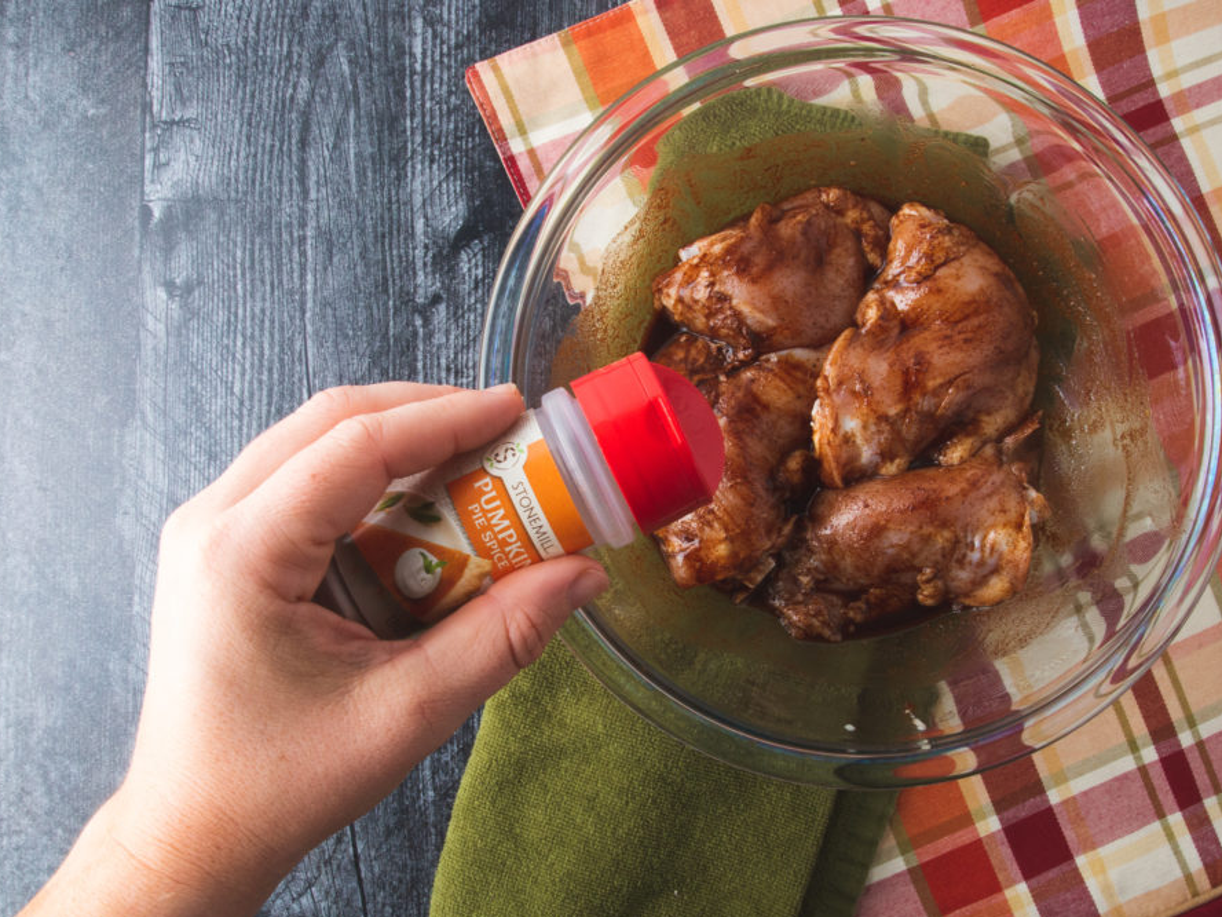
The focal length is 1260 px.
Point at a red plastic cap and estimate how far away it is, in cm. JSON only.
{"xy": [652, 438], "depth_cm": 30.0}
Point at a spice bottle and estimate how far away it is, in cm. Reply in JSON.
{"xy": [533, 494], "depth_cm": 30.2}
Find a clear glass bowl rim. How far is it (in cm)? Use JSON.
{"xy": [1211, 376], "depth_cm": 38.5}
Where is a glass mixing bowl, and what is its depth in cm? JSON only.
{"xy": [1089, 397], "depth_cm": 40.7}
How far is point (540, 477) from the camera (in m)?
0.303
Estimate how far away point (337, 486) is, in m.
0.306
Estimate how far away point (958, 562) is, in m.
0.378
